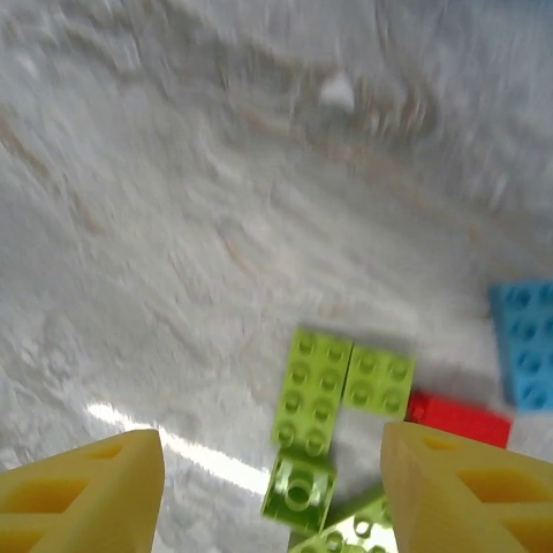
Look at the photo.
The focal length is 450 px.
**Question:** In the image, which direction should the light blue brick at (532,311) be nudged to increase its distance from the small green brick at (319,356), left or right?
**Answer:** Right

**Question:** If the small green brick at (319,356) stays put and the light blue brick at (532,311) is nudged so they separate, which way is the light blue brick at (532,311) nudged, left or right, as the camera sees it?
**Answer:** Right

